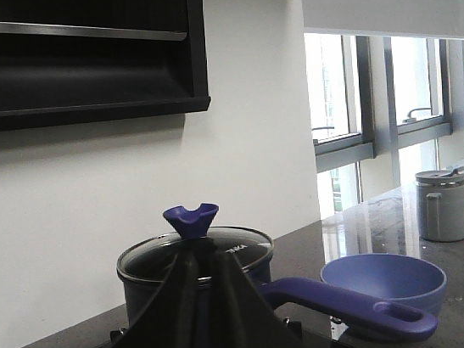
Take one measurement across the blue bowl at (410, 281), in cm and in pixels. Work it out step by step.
Actual size ≈ 14.5 cm
Edges: (334, 259), (444, 292)
Size in pixels = sqrt((444 - 334)^2 + (292 - 259)^2) = 115 px
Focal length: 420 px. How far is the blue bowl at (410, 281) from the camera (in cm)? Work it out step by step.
Depth = focal length * actual size / size in pixels = 420 * 14.5 / 115 = 53.0 cm
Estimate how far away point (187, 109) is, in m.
0.688
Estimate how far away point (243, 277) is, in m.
0.097
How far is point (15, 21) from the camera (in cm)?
54.2
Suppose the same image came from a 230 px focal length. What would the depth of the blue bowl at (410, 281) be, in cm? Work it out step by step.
Depth = focal length * actual size / size in pixels = 230 * 14.5 / 115 = 29.0 cm
